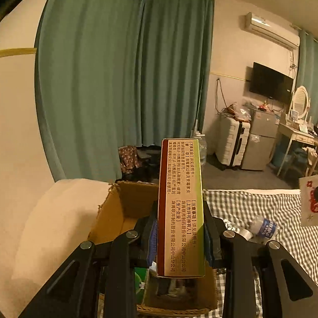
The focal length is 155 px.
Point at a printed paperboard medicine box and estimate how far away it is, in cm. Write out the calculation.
Pixel: (180, 207)
Endpoints: (157, 208), (203, 208)
Apparent size = 203 − 157 = 46 px
Actual size ≈ 2.9 cm
Distance from the camera = focal length × actual size ÷ apparent size = 155 × 2.9 ÷ 46 = 9.8 cm
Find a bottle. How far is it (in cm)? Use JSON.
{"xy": [264, 226], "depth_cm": 37.5}
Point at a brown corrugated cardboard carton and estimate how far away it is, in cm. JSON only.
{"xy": [125, 207], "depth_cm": 39.4}
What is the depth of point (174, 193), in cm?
10.2
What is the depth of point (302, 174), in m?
1.56
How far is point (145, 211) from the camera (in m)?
0.40
